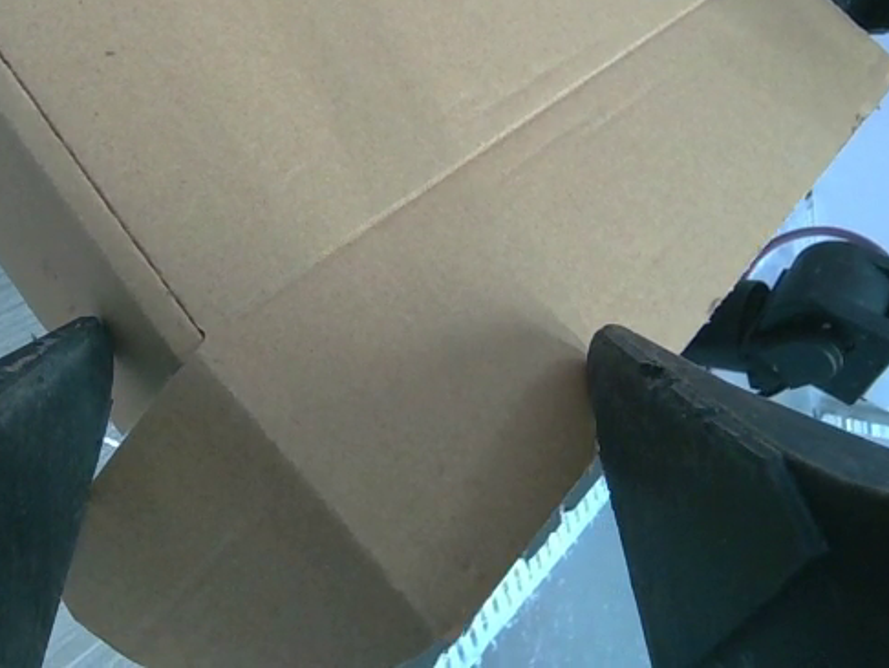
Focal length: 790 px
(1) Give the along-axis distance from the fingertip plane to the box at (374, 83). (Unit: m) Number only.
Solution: 0.047
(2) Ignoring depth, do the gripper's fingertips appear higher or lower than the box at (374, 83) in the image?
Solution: lower
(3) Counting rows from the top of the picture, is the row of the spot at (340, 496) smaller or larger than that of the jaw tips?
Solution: larger
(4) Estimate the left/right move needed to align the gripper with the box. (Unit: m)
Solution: right 0.005
